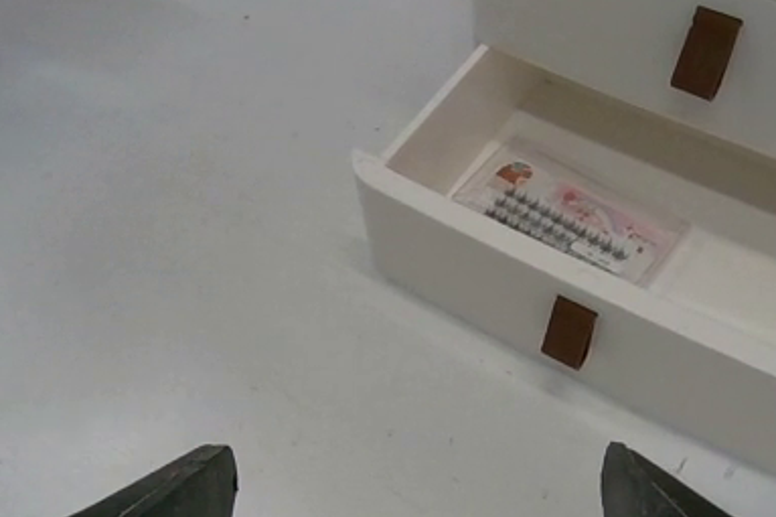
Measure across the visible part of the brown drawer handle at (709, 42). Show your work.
Physical span ≈ 3.5 cm
Edges: (692, 94), (720, 12)
Apparent span = √((720 - 692)² + (94 - 12)²) = 87 px
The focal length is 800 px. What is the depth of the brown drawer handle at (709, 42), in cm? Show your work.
Depth = focal length × physical span / apparent span = 800 × 3.5 / 87 = 32.2 cm
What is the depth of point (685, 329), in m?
0.333
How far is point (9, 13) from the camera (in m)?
0.579
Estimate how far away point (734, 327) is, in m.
0.412
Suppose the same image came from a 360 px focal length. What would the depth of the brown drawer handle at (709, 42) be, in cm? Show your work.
Depth = focal length × physical span / apparent span = 360 × 3.5 / 87 = 14.5 cm
